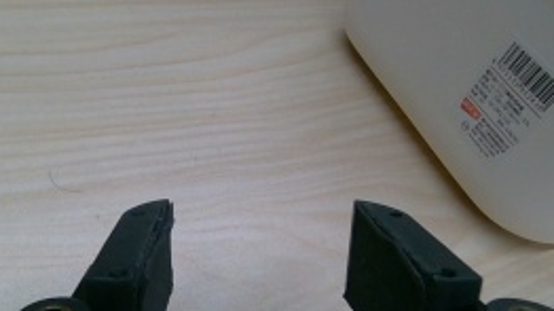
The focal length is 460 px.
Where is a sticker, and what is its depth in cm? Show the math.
Position in the image: (512, 98)
Endpoints: (469, 139), (542, 66)
Size in pixels = √((542 − 469)² + (139 − 66)²) = 103 px
Physical size ≈ 3.5 cm
Depth = focal length × physical size ÷ size in pixels = 460 × 3.5 ÷ 103 = 15.6 cm
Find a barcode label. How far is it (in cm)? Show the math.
Position in the image: (519, 64)
Endpoints: (505, 52), (553, 100)
Size in pixels = √((553 − 505)² + (100 − 52)²) = 68 px
Physical size ≈ 2.2 cm
Depth = focal length × physical size ÷ size in pixels = 460 × 2.2 ÷ 68 = 14.9 cm
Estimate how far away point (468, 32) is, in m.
0.166
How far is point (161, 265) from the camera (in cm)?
9.0
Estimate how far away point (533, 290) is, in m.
0.177
